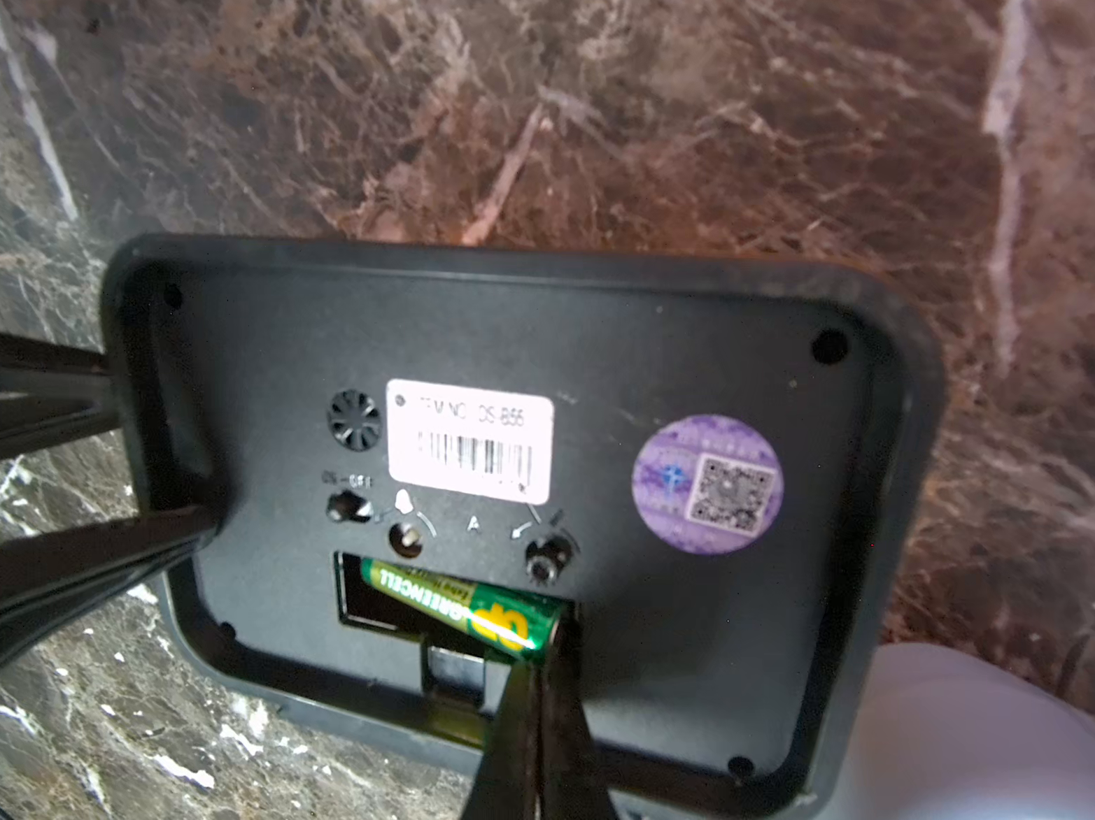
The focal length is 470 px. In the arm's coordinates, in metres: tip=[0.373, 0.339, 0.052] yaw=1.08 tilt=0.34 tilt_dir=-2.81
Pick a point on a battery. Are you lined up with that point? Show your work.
Battery: pixel (471, 609)
Going straight down, the gripper lands at: (570, 576)
Gap right in the image: about -0.012 m
Gap up in the image: about 0.015 m (as if seen from straight overhead; perspective puts the point's pixel below the landing spot)
Image right, in the arm's axes = (cos(yaw), sin(yaw)) = (cos(1.08), sin(1.08)) = (0.471, 0.882)
Image up, in the arm's axes = (-sin(yaw), cos(yaw)) = (-0.882, 0.471)
Move = gap right * image right + gap up * image up = -0.012 * (0.471, 0.882) + 0.015 * (-0.882, 0.471) = (-0.019, -0.004) m
Goal = tip + move = (0.373, 0.339) + (-0.019, -0.004) = (0.354, 0.335) m
Length of the move = sqrt((-0.019)^2 + (-0.004)^2) = 0.019 m
Lined up (within 0.02 m)? 0.019 < 0.02, so yes
